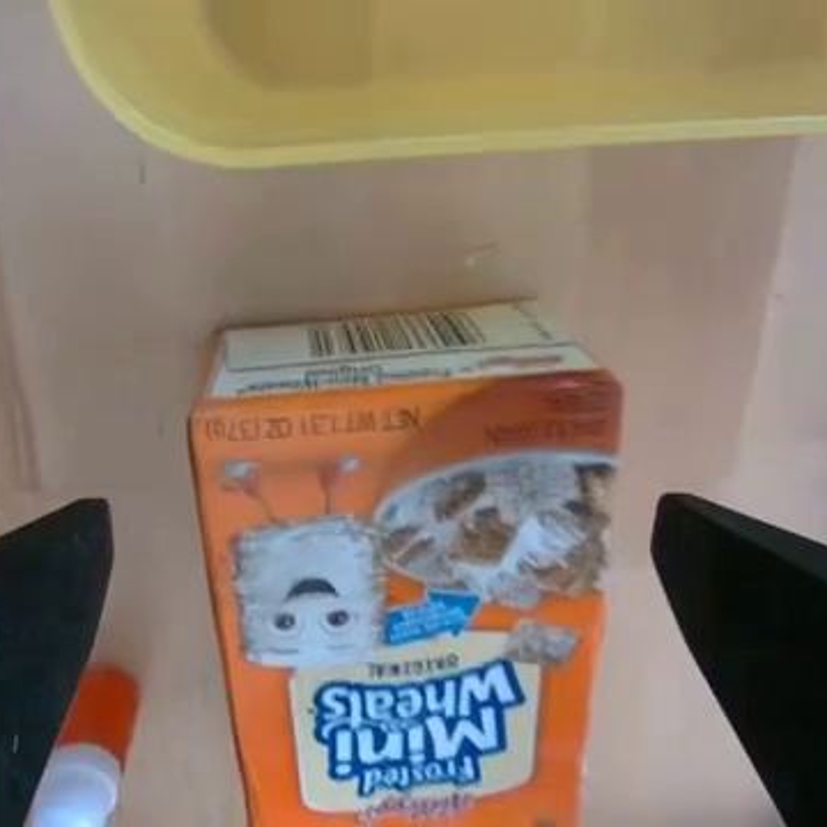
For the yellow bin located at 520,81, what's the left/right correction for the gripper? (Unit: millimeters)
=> right: 26 millimeters
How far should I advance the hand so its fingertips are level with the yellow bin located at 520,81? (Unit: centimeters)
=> 6.3 centimeters
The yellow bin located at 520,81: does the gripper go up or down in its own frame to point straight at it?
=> up
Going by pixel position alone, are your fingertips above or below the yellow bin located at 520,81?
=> below
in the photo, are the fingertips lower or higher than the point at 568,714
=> higher
